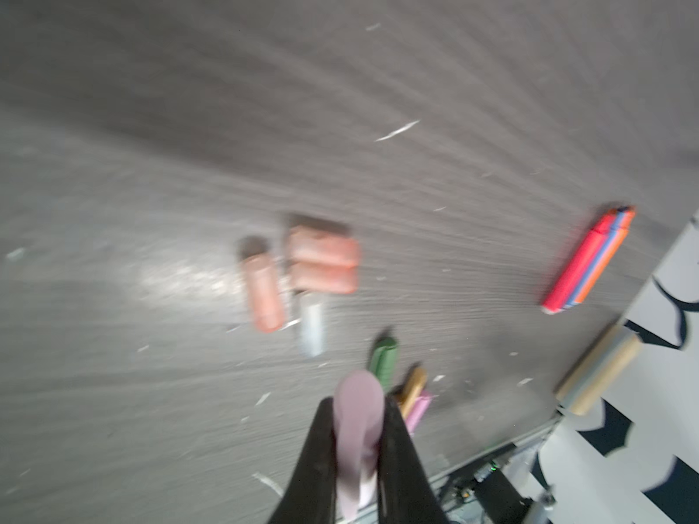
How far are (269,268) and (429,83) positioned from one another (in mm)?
119

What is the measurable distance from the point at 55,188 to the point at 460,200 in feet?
0.658

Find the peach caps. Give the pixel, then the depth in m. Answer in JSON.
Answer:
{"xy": [323, 257], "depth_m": 0.150}

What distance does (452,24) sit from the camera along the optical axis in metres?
0.137

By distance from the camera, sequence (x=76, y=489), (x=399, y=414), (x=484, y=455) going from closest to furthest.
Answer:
(x=399, y=414)
(x=76, y=489)
(x=484, y=455)

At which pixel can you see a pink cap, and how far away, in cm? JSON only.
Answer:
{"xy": [357, 408], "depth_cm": 7.5}

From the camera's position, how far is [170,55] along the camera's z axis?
0.098 metres

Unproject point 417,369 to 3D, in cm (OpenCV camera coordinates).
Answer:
(6.1, 8.9, 26.5)

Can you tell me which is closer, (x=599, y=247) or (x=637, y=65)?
(x=637, y=65)

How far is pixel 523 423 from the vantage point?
1.837 ft

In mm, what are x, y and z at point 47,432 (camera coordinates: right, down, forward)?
(-137, 73, 140)

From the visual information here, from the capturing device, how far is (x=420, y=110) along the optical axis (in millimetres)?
151

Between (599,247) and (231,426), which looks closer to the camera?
(231,426)

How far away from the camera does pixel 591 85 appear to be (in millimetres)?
207

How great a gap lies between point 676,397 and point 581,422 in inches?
7.12

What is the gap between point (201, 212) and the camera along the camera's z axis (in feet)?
0.412

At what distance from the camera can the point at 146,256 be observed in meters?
0.124

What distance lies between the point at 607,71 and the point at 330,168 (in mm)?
230

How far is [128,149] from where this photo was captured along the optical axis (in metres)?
0.105

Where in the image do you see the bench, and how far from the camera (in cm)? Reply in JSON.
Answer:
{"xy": [107, 181], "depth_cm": 10.6}
